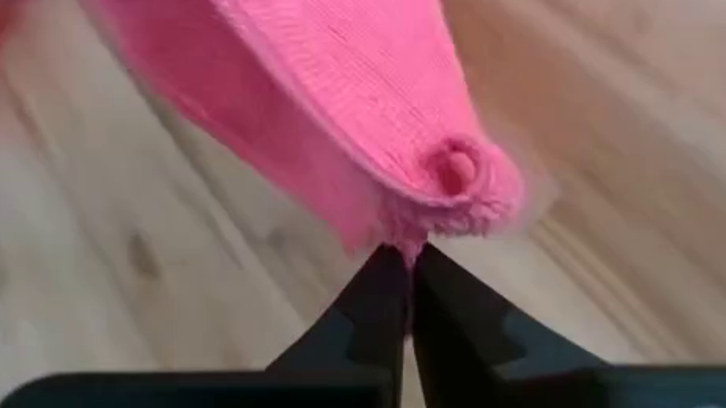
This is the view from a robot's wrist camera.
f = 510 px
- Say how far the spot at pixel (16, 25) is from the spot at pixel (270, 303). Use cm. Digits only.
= 32.8
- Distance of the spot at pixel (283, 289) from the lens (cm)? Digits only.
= 25.7
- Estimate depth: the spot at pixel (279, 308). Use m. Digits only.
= 0.257
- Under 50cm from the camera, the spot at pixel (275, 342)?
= yes
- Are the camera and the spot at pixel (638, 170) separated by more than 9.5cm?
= yes
